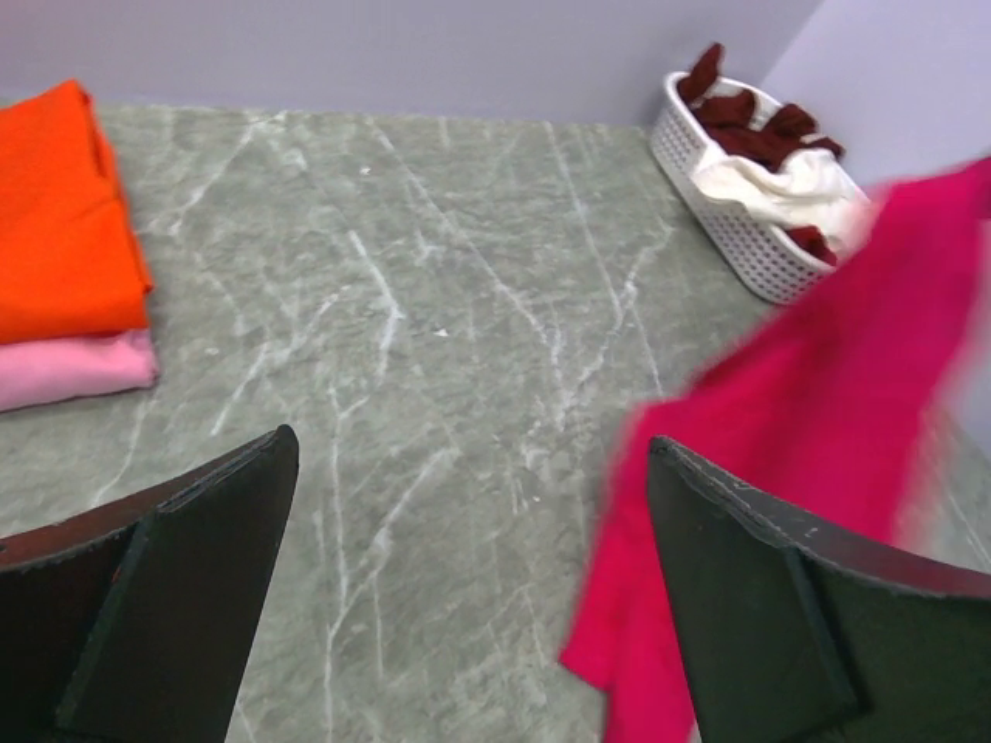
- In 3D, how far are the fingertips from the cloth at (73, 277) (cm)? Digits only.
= 32.4
